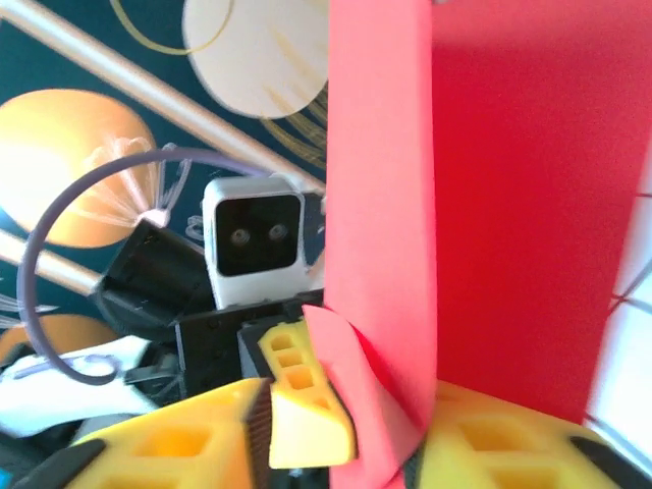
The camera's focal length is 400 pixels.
What depth does the camera see point x=15, y=121 at?
Point x=15, y=121 has a depth from the camera of 0.625 m.
What depth does the camera see point x=281, y=71 at?
Point x=281, y=71 has a depth from the camera of 0.682 m.
What depth does the camera see point x=203, y=28 at?
Point x=203, y=28 has a depth from the camera of 0.641 m.
What depth does the camera see point x=49, y=39 at?
Point x=49, y=39 has a depth from the camera of 0.605 m.
What depth does the camera see point x=80, y=77 at?
Point x=80, y=77 has a depth from the camera of 0.627 m.
What depth does the camera see point x=299, y=142 at?
Point x=299, y=142 has a depth from the camera of 0.718 m.
